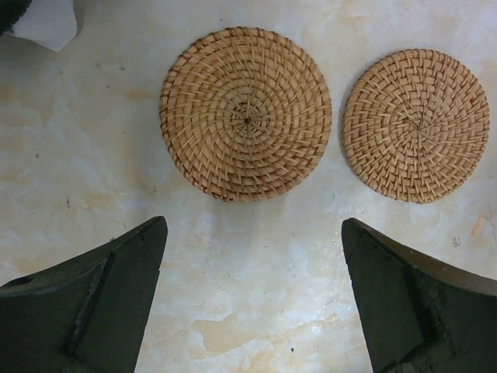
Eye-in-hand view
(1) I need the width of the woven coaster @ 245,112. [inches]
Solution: 4.2 inches, roughly.
